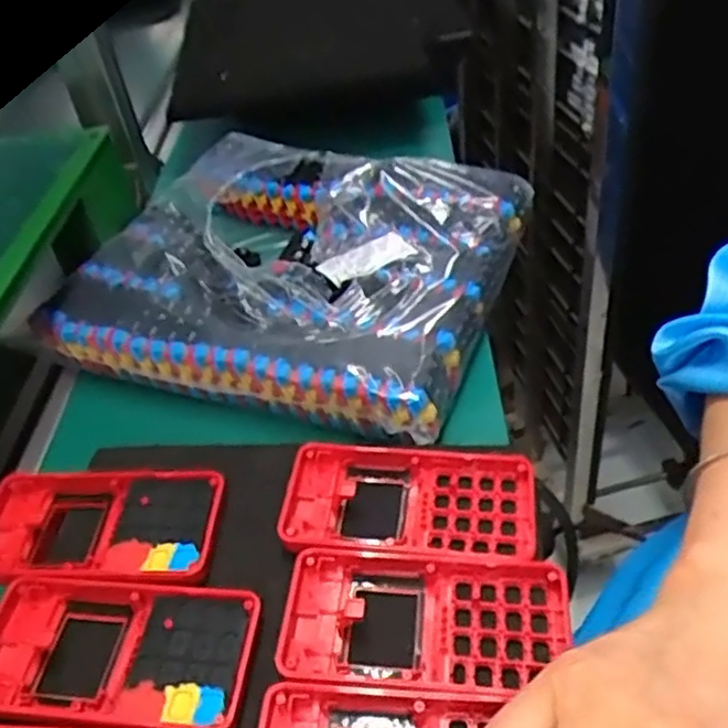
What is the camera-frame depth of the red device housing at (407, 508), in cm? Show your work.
Edges: (284, 495), (536, 507)
Actual size across the view: about 12.6 cm
Size in the image = sqrt((536 - 284)^2 + (507 - 495)^2) = 252 px
Focal length: about 740 px
Depth = focal length * actual size / size in the image = 740 * 12.6 / 252 = 37.0 cm
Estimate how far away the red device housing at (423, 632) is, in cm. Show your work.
Edges: (283, 615), (570, 632)
Actual size across the view: about 12.5 cm
Size in the image = sqrt((570 - 283)^2 + (632 - 615)^2) = 288 px
Depth = focal length * actual size / size in the image = 740 * 12.5 / 288 = 32.1 cm
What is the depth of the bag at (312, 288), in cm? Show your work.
Edges: (49, 300), (458, 393)
Actual size across the view: about 32.1 cm
Size in the image = sqrt((458 - 49)^2 + (393 - 300)^2) = 419 px
Depth = focal length * actual size / size in the image = 740 * 32.1 / 419 = 56.7 cm
